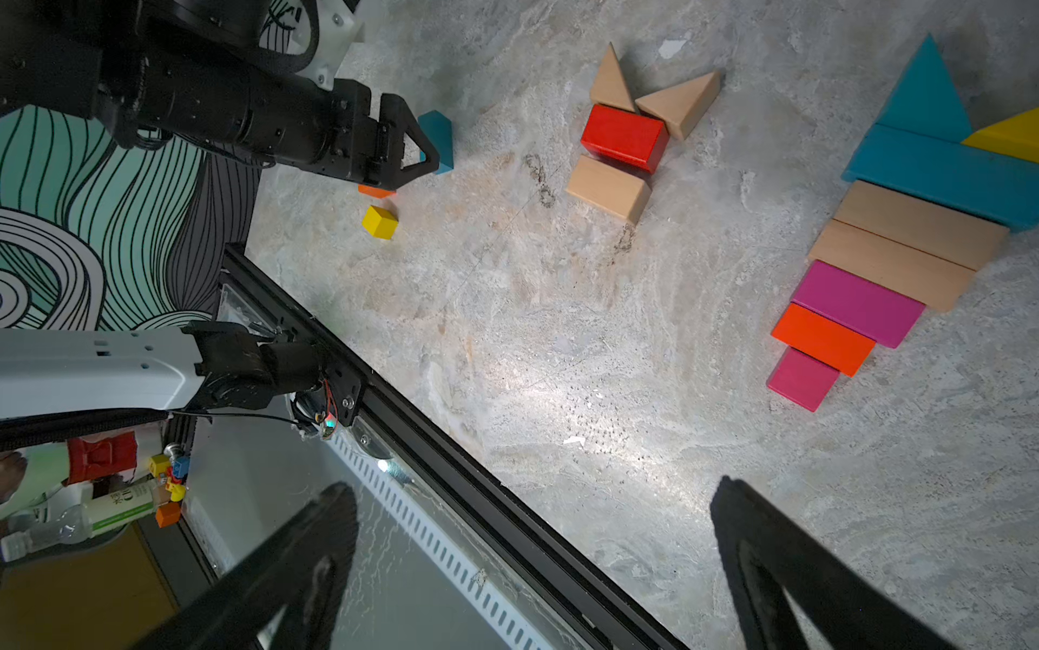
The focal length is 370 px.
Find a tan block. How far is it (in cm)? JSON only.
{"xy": [609, 189], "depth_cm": 28.7}
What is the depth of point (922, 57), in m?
0.21
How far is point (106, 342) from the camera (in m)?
0.32
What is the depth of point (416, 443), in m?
0.42
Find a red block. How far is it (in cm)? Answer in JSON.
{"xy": [624, 135], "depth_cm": 28.5}
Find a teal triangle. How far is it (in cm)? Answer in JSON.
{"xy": [924, 96], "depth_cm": 20.7}
